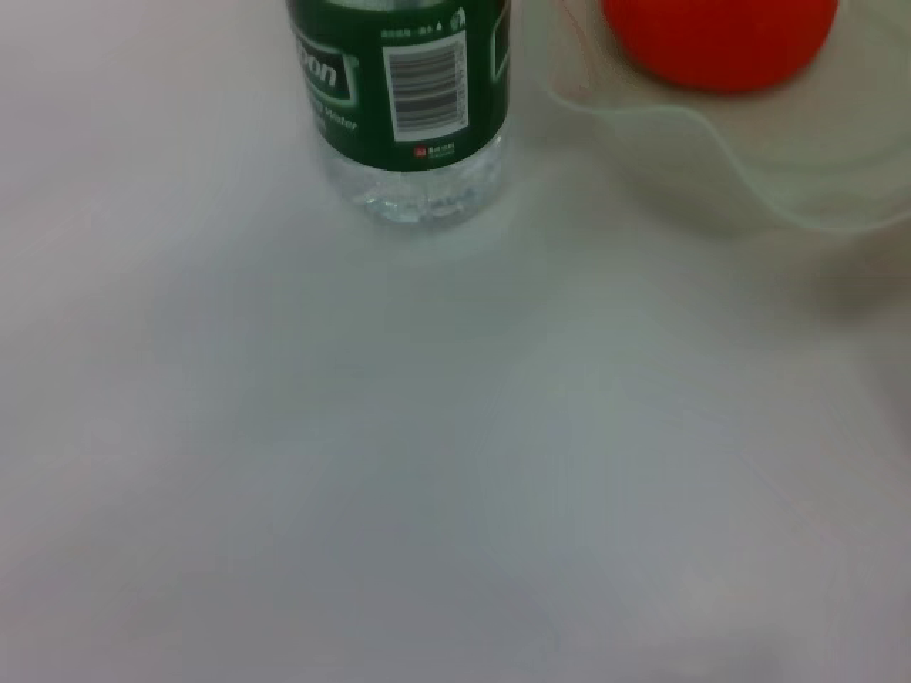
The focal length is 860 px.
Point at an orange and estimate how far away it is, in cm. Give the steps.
Pixel: (719, 40)
Edges: (621, 46), (820, 46)
Apparent span = 820 - 621 = 199 px
Actual span ≈ 6.5 cm
Distance = focal length · actual span / apparent span = 860 · 6.5 / 199 = 28.1 cm
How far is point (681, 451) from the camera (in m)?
0.231
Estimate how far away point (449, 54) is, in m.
0.217
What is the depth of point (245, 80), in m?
0.312
